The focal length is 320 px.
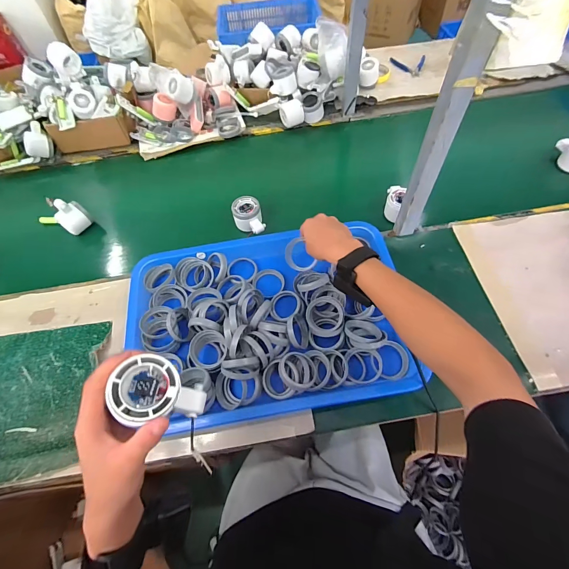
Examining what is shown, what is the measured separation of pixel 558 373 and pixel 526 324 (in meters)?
0.086

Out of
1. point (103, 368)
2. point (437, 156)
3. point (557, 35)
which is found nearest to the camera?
point (103, 368)

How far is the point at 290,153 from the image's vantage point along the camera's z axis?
3.179ft

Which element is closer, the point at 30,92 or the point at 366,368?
the point at 366,368

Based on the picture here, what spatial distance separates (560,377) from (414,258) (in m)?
0.289

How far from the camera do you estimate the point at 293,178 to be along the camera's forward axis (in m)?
1.044

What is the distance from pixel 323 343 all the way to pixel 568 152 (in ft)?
2.414

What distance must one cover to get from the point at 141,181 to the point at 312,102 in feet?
1.682

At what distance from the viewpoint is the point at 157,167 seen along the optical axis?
88.9 centimetres

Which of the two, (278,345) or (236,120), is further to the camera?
(236,120)

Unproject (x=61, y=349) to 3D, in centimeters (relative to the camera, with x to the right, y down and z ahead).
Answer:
(-39.9, 11.6, 57.4)

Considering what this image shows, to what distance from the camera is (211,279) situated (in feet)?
1.952

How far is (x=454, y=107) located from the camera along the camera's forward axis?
1.370ft

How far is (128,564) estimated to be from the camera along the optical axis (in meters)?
0.293

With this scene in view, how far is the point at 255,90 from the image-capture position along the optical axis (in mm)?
886

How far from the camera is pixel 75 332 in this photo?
587 millimetres

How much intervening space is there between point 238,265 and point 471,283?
1.437 ft

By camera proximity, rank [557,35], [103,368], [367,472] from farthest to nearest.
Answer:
[367,472] > [557,35] > [103,368]

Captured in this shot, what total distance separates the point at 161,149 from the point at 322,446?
2.638 ft

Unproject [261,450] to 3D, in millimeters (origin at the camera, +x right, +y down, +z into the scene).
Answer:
(-43, 312, 604)

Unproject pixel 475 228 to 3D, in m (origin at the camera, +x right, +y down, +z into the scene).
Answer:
(0.387, -0.113, 0.650)

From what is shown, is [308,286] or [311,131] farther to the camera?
[311,131]

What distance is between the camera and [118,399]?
259mm
